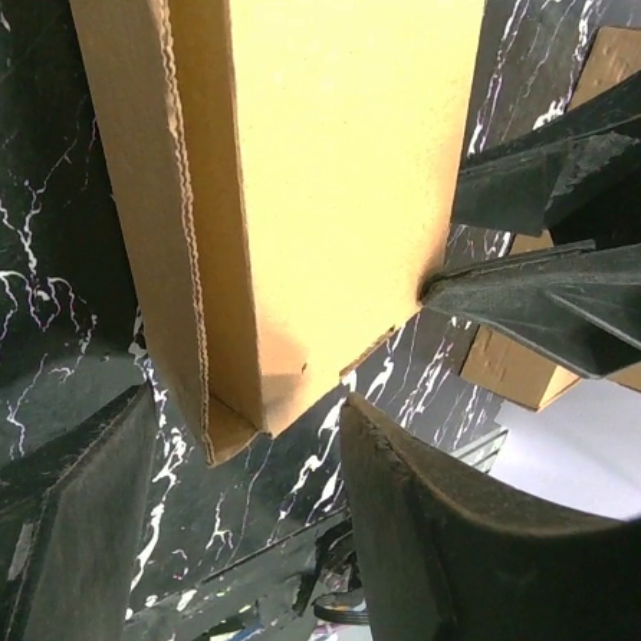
Q1. With respect to the TCP, which is closer, the cardboard at <282, 120> or the box at <509, 370>?
A1. the cardboard

